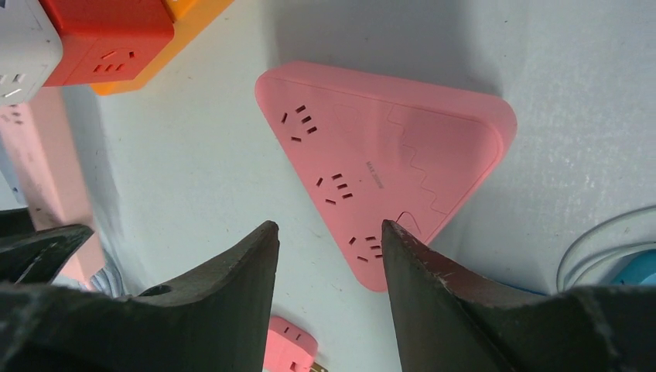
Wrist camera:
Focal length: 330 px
Could you tell me how far to the left or right the pink power strip at 35,131 is from the fingers? No need to be exact. Answer: Left: 22 centimeters.
What's the horizontal offset of the pink triangular socket block at 394,143 from the tool tip in this view? No need to be exact. Answer: Right: 3 centimeters.
would 1.5 centimeters of forward travel leave the gripper short of the pink triangular socket block at 394,143
Reply YES or NO. Answer: YES.
How far must the end effector move forward until its tips are level with the pink power strip at 35,131? No need to be exact. Answer: 10 centimeters.
